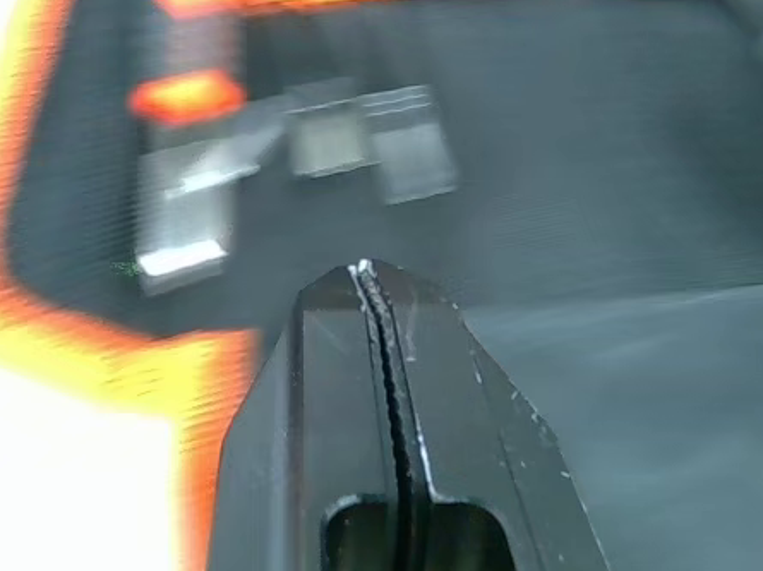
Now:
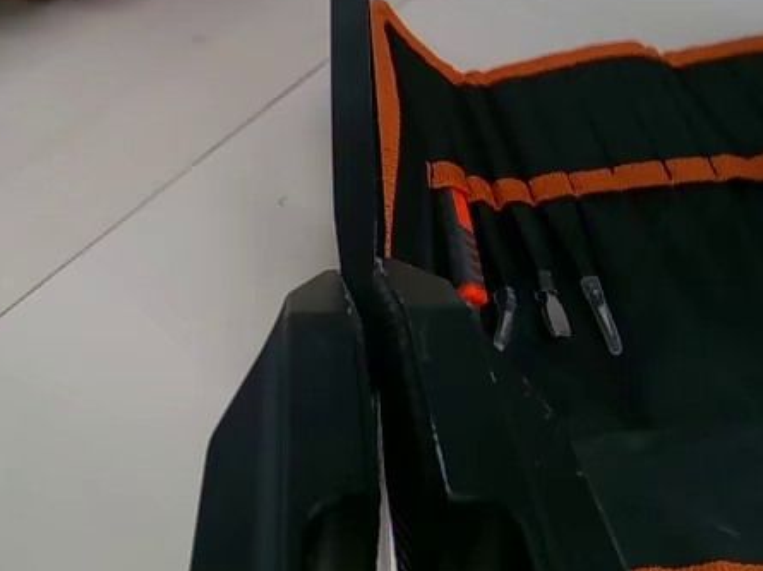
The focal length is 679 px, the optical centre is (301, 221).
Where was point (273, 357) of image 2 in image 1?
on the gripper
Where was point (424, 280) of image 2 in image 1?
on the gripper
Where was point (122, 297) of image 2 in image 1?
out of view
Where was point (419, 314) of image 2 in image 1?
on the gripper
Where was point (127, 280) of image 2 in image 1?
out of view
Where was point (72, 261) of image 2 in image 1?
out of view
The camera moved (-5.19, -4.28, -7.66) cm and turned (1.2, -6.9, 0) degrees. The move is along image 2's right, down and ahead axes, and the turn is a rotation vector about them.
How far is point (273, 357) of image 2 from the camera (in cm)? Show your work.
In image 1: it moves with the camera, so can't triangulate
Estimated depth ≈ 7.0 cm
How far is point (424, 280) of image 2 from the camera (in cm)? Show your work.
In image 1: it moves with the camera, so can't triangulate
Estimated depth ≈ 8.3 cm
